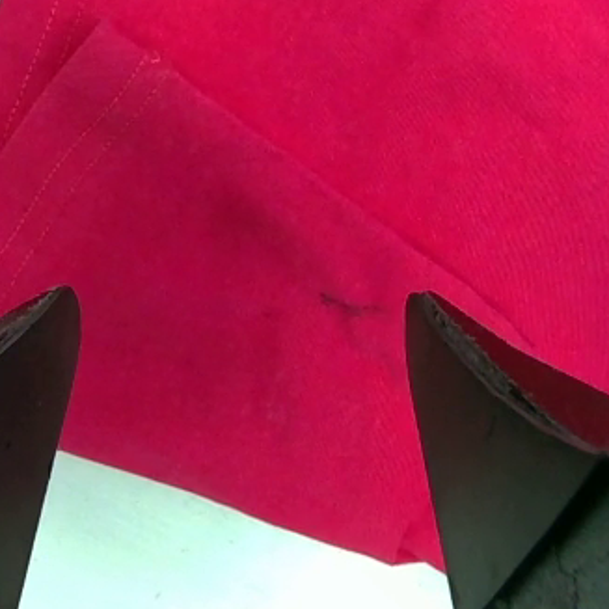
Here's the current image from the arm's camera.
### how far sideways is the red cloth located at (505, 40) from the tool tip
Right 8.0 centimetres

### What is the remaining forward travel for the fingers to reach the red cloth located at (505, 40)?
Approximately 11.3 centimetres

